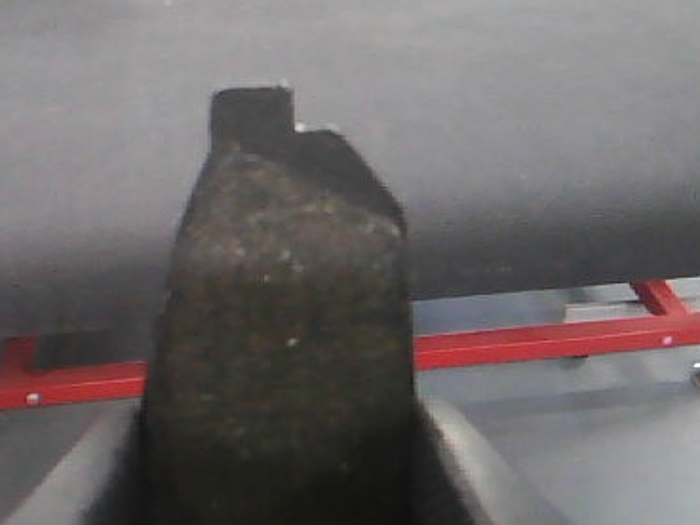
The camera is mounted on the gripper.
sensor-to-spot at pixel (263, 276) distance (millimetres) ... 105
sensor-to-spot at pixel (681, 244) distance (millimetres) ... 687
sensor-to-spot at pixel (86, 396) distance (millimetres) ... 1505
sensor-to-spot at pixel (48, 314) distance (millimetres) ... 621
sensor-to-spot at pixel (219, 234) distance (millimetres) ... 106
